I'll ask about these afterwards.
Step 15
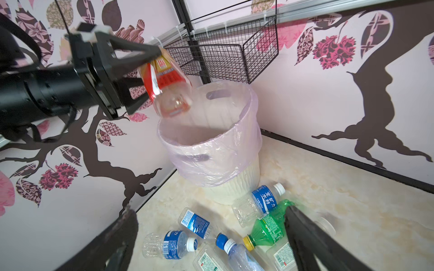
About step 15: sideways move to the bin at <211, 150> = Right: 0.5 centimeters.
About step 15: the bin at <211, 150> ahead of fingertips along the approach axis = 19.2 centimeters.
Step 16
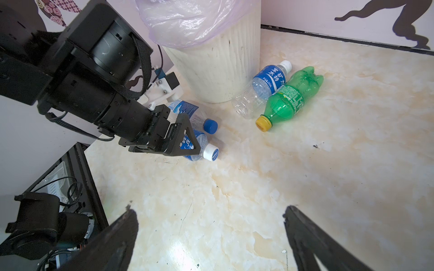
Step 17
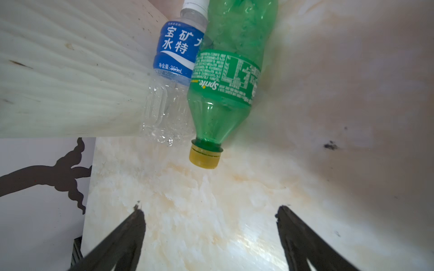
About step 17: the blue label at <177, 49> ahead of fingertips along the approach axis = 10.6 centimeters.
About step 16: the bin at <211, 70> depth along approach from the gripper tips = 28.5 centimeters.
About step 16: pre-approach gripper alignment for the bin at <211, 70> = Right: 0.6 centimeters / up: 4.5 centimeters.
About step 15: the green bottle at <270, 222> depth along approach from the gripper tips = 17.8 centimeters.
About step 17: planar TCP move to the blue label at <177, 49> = Left: 3.1 centimeters / up: 8.6 centimeters.
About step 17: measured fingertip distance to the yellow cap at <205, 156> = 5.3 centimeters.
